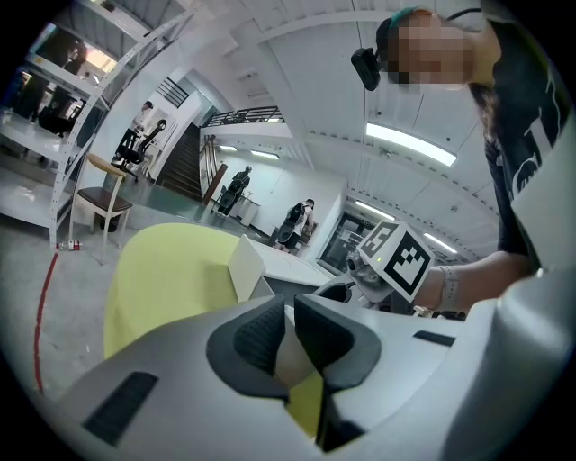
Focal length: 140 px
I'm wondering how far point column 287, row 203 is from the mat at column 171, row 279. Report lengths in meters. Answer in JSON. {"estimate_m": 3.76}
Check the photo: how much farther is point column 287, row 203 than the mat at column 171, row 279 (meters)? Answer in JSON. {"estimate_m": 3.67}
Is it the case that point column 412, row 248 lies farther from the camera than point column 193, row 176? Answer in JSON. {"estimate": false}
Looking at this photo, what's the depth of point column 361, row 216 (meters)? Answer in JSON. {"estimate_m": 5.25}
how much behind point column 209, row 249 is point column 285, row 172
Report lengths in meters. Answer in JSON. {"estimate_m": 3.71}
what is distance of point column 403, row 148 to the camera
Report lengths in meters. Answer in JSON. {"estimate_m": 1.61}
How far would I have to move to get from point column 193, row 176 to point column 209, row 249 in a straight line (meters)? Answer in JSON. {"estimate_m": 4.46}
How far from point column 412, row 248 is point column 361, row 216 (meters)? Answer in JSON. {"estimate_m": 5.94}
